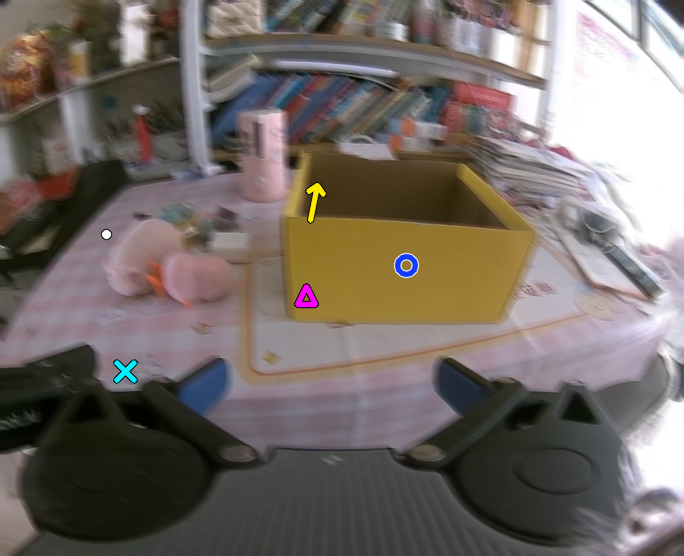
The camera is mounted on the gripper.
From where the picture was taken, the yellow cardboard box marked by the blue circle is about 28 cm away.
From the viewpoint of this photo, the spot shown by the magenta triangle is 30 cm away.
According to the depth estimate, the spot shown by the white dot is 47 cm from the camera.
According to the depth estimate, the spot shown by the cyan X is 26 cm from the camera.
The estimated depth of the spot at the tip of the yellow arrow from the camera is 44 cm.
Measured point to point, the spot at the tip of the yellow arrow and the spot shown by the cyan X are 34 cm apart.
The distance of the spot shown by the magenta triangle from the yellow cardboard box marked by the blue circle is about 10 cm.
